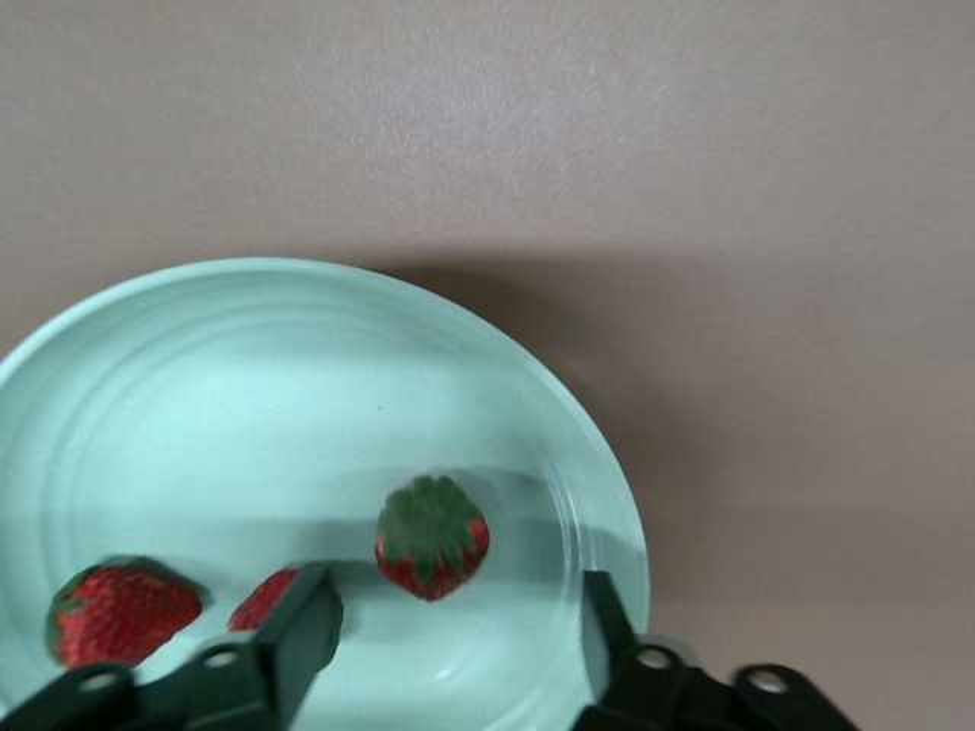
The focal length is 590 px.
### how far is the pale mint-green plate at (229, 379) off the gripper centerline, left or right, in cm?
7 centimeters left.

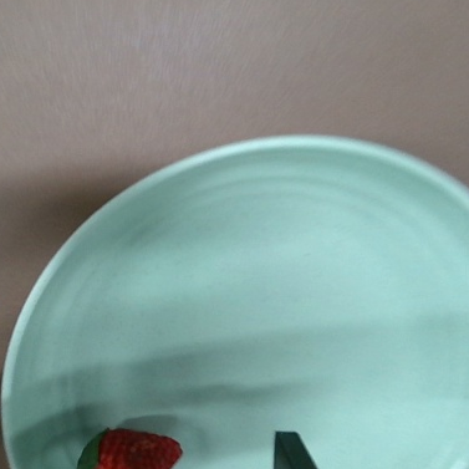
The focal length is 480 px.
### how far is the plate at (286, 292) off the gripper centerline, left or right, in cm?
6 centimeters right.

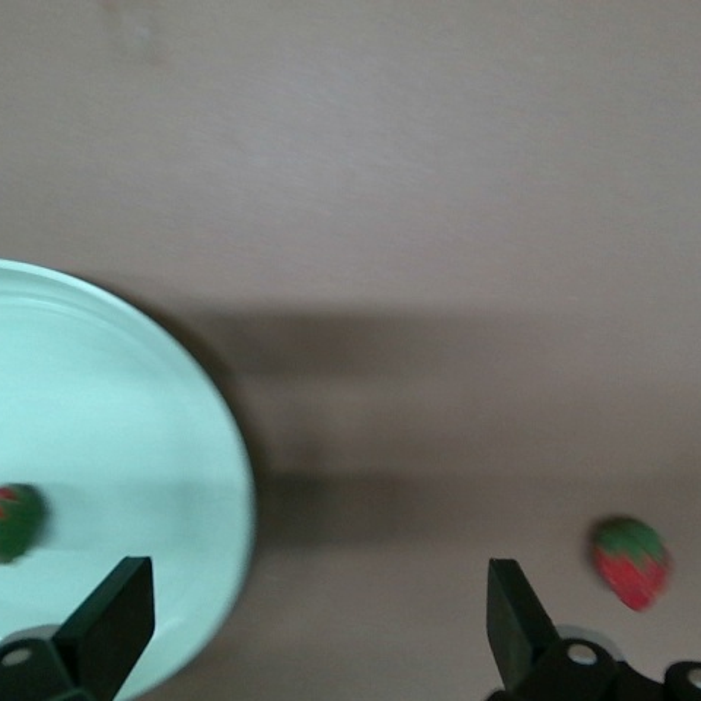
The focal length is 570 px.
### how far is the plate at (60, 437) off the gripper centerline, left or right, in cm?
12 centimeters left.

